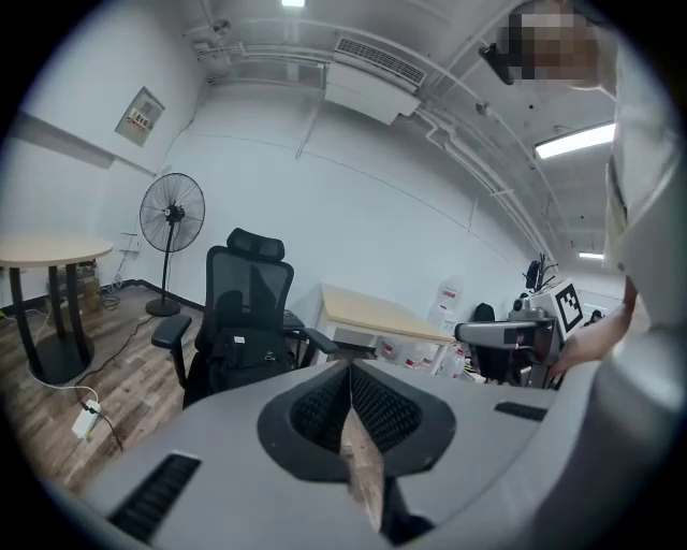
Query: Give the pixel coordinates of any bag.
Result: [238, 353]
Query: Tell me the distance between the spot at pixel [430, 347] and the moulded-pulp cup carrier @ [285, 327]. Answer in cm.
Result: not visible
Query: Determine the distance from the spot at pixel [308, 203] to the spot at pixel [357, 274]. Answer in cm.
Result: about 97 cm
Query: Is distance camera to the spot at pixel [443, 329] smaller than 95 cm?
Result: no
